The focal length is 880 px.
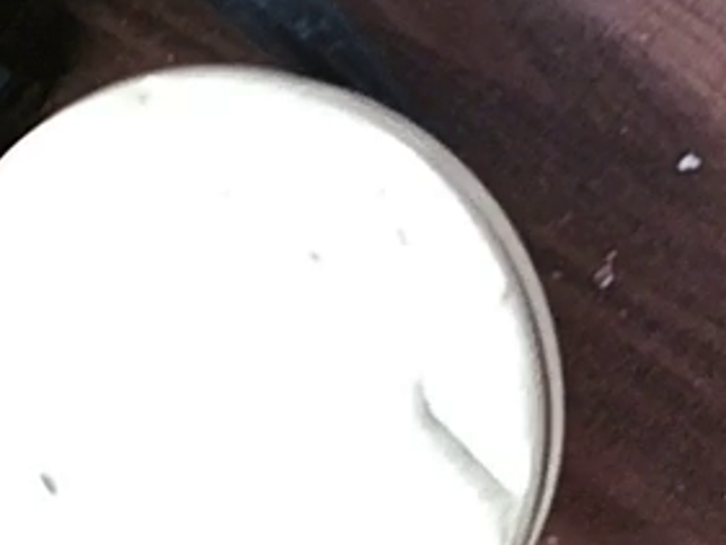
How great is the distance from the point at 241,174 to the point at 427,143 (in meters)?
0.021

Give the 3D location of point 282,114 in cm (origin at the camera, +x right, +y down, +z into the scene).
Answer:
(-0.9, -1.7, 9.6)

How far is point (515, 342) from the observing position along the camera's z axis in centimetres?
8.9

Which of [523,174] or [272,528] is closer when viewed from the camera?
[272,528]

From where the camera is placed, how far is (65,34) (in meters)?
0.179

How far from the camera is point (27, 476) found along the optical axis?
0.102 metres

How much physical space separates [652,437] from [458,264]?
7.8 centimetres

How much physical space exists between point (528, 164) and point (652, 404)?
4.9cm

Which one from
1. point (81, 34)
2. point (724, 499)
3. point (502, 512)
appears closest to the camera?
point (502, 512)

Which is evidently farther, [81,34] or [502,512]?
[81,34]

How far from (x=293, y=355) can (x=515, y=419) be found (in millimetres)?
25

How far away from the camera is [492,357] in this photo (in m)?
0.089

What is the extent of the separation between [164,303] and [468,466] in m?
0.038

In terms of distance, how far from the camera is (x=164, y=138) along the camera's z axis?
99 millimetres

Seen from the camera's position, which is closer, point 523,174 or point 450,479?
point 450,479

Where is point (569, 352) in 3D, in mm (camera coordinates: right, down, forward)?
(37, 14, 154)

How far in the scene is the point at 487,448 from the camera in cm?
8.9

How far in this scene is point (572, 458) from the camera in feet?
0.500

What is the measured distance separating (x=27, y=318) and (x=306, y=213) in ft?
0.124

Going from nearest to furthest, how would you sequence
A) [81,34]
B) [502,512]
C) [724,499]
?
[502,512] < [724,499] < [81,34]

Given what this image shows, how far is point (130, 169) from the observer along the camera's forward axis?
9.9 centimetres

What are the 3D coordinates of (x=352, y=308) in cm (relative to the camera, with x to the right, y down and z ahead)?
(-0.1, 0.4, 9.3)

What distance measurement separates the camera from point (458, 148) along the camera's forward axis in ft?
0.526
